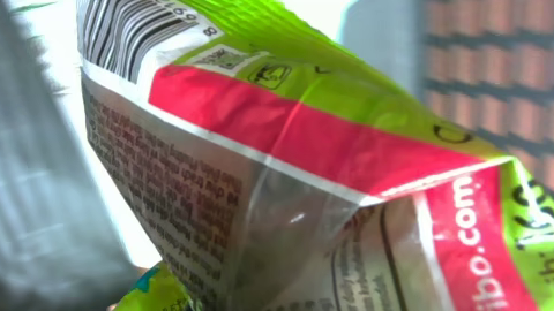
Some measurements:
Operator: 4.9 cm — is the spot at pixel [208, 229] closer than that to the camera?
Robot: No.
Operator: How far is the spot at pixel [15, 191] beyond the spot at pixel [537, 259] as seen from the camera?
Robot: Around 17.2 cm.
Operator: Guess how far the spot at pixel [316, 113] is from the lens.
Robot: Around 6.6 cm.
